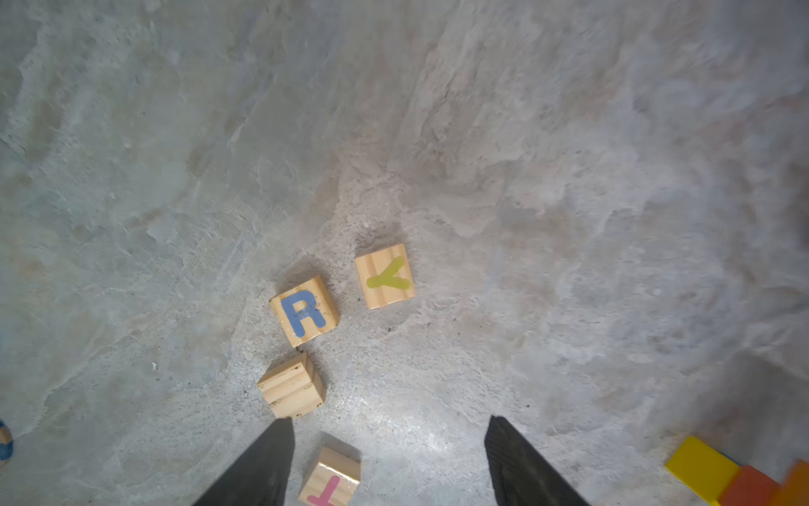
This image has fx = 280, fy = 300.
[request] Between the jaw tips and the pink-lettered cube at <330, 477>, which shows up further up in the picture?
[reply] the jaw tips
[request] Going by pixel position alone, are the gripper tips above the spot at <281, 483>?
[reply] yes
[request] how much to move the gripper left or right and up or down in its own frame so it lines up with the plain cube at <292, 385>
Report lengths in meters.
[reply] left: 0.057 meters and down: 0.046 meters
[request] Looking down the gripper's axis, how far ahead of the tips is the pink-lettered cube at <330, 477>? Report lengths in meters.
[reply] around 0.046 meters
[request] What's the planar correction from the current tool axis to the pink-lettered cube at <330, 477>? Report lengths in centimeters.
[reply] left: 3.7 centimeters and down: 10.4 centimeters
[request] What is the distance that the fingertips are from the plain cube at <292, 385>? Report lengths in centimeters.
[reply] around 9.7 centimeters
